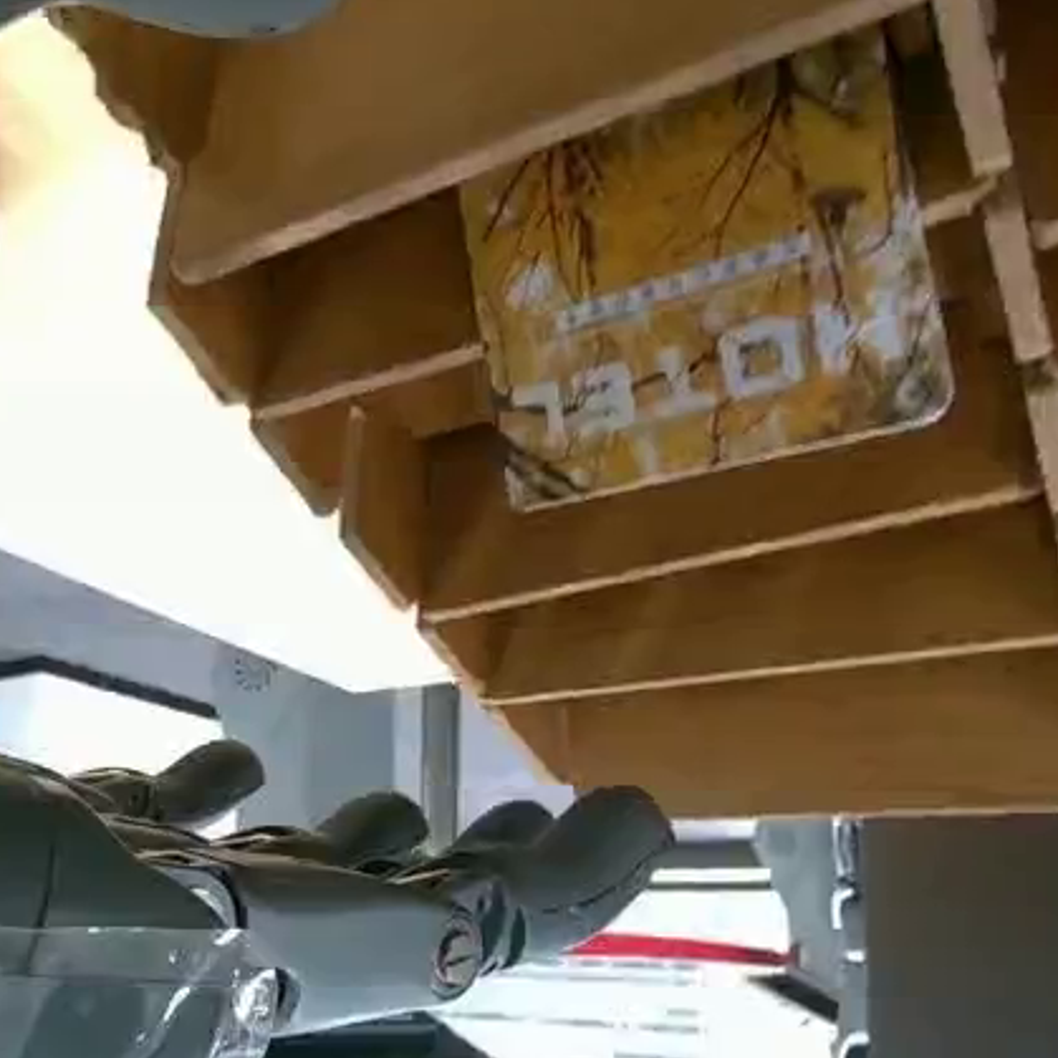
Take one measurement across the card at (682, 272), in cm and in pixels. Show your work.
Real size: about 5.4 cm
Edges: (475, 318), (919, 220)
Size in the image = sqrt((919 - 475)^2 + (318 - 220)^2) = 455 px
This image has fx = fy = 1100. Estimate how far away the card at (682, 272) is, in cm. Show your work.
Depth = focal length * real size / size in the image = 1100 * 5.4 / 455 = 13.1 cm
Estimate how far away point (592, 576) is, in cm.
18.1
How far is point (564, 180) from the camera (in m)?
0.139
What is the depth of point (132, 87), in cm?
15.2
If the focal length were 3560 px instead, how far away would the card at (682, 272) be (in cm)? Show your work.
Depth = focal length * real size / size in the image = 3560 * 5.4 / 455 = 42.3 cm
